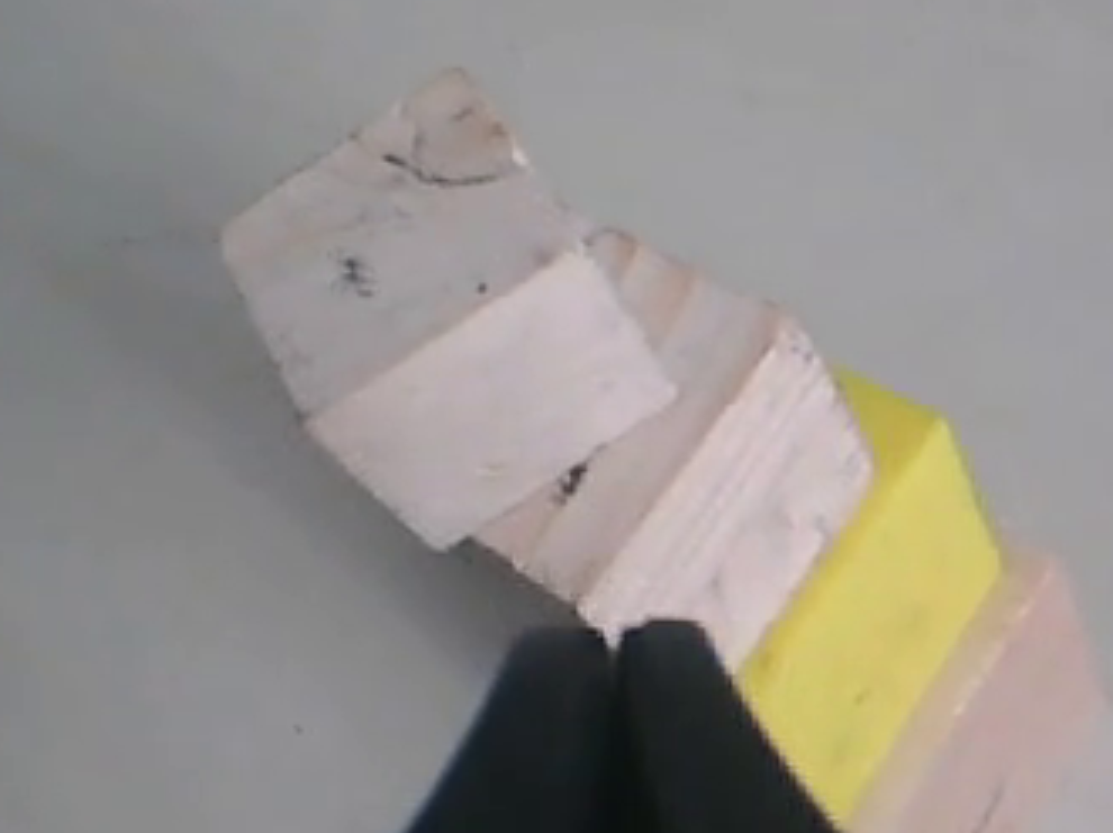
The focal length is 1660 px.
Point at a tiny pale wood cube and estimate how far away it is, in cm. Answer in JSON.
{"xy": [457, 352], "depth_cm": 20.0}
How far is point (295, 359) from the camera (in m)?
0.204
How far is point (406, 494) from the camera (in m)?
0.213
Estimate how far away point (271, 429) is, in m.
0.498
